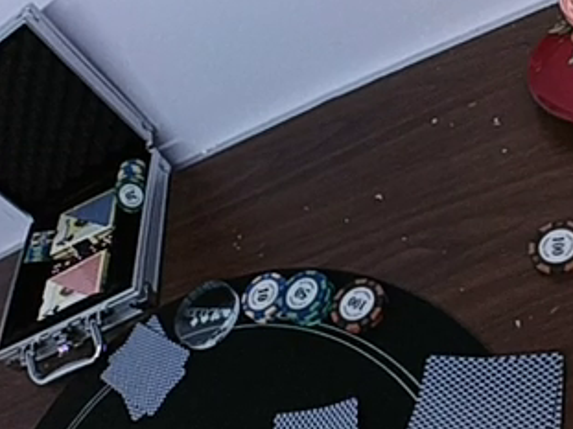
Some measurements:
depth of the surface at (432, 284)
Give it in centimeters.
41.6 centimeters.

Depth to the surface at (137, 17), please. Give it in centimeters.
59.9 centimeters.

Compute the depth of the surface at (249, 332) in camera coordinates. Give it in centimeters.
47.6 centimeters.

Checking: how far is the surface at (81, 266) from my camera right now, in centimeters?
62.6 centimeters.

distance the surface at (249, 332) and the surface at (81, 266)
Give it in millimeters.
239 millimeters.

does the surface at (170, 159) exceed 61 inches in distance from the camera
No.

